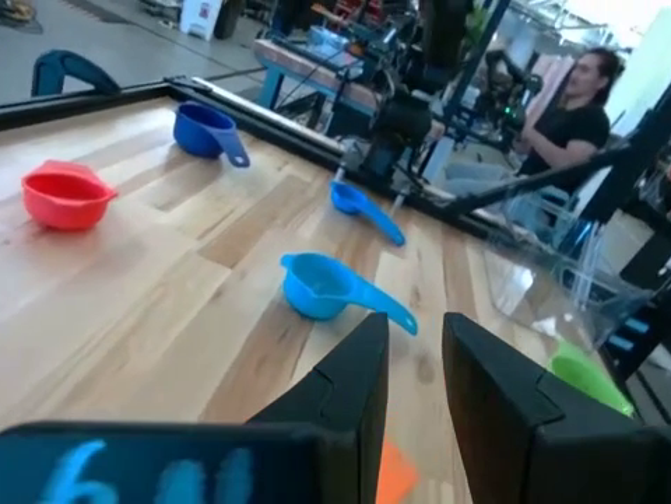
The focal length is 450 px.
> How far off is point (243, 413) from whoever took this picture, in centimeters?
Looking through the camera, point (243, 413) is about 30 cm away.
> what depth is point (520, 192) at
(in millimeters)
The depth of point (520, 192) is 728 mm.
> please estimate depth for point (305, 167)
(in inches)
Point (305, 167) lies at roughly 29 in from the camera.
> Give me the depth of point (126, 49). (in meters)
Point (126, 49) has a depth from the camera of 4.04 m.
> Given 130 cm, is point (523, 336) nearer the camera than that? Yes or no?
yes
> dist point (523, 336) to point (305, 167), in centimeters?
A string stretched from point (523, 336) to point (305, 167) would measure 42 cm.
